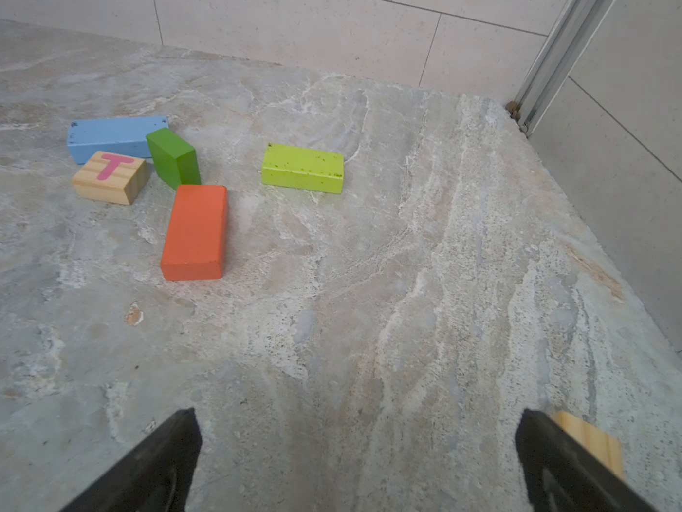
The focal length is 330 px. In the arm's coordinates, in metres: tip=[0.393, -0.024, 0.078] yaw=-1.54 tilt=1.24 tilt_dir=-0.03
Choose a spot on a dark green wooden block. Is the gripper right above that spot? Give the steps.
Dark green wooden block: at (173, 158)
Where the gripper would land: (325, 482)
Gap right in the picture ≈ -0.109 m
Gap up in the picture ≈ 0.152 m
Picture right, in the arm's axes = (cos(yaw), sin(yaw)) = (cos(-1.54), sin(-1.54)) = (0.031, -1.000)
Picture up, in the arm's axes = (-sin(yaw), cos(yaw)) = (1.000, 0.031)
Move = gap right × picture right + gap up × picture up = -0.109 × (0.031, -1.000) + 0.152 × (1.000, 0.031) = (0.149, 0.114) m
New position = tip + move = (0.393, -0.024) + (0.149, 0.114) = (0.542, 0.090) m
Length of the move = √(0.149² + 0.114²) = 0.188 m
Lined up (within 0.02 m)? 0.188 ≥ 0.02, so no
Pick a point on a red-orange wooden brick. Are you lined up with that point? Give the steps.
Red-orange wooden brick: at (193, 233)
Where the gripper would land: (325, 482)
Gap right in the picture ≈ -0.086 m
Gap up in the picture ≈ 0.108 m
Picture right, in the arm's axes = (cos(yaw), sin(yaw)) = (cos(-1.54), sin(-1.54)) = (0.031, -1.000)
Picture up, in the arm's axes = (-sin(yaw), cos(yaw)) = (1.000, 0.031)
Move = gap right × picture right + gap up × picture up = -0.086 × (0.031, -1.000) + 0.108 × (1.000, 0.031) = (0.105, 0.089) m
New position = tip + move = (0.393, -0.024) + (0.105, 0.089) = (0.498, 0.065) m
Length of the move = √(0.105² + 0.089²) = 0.138 m
Lined up (within 0.02 m)? 0.138 ≥ 0.02, so no
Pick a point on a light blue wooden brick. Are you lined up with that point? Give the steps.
Light blue wooden brick: at (115, 136)
Where the gripper would land: (325, 482)
Gap right in the picture ≈ -0.161 m
Gap up in the picture ≈ 0.183 m
Picture right, in the arm's axes = (cos(yaw), sin(yaw)) = (cos(-1.54), sin(-1.54)) = (0.031, -1.000)
Picture up, in the arm's axes = (-sin(yaw), cos(yaw)) = (1.000, 0.031)
Move = gap right × picture right + gap up × picture up = -0.161 × (0.031, -1.000) + 0.183 × (1.000, 0.031) = (0.178, 0.167) m
New position = tip + move = (0.393, -0.024) + (0.178, 0.167) = (0.571, 0.143) m
Length of the move = √(0.178² + 0.167²) = 0.244 m
Lined up (within 0.02 m)? 0.244 ≥ 0.02, so no
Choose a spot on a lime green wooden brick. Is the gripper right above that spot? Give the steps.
Lime green wooden brick: at (302, 167)
Where the gripper would land: (325, 482)
Gap right in the picture ≈ -0.030 m
Gap up in the picture ≈ 0.181 m
Picture right, in the arm's axes = (cos(yaw), sin(yaw)) = (cos(-1.54), sin(-1.54)) = (0.031, -1.000)
Picture up, in the arm's axes = (-sin(yaw), cos(yaw)) = (1.000, 0.031)
Move = gap right × picture right + gap up × picture up = -0.030 × (0.031, -1.000) + 0.181 × (1.000, 0.031) = (0.180, 0.036) m
New position = tip + move = (0.393, -0.024) + (0.180, 0.036) = (0.573, 0.012) m
Length of the move = √(0.180² + 0.036²) = 0.184 m
Lined up (within 0.02 m)? 0.184 ≥ 0.02, so no
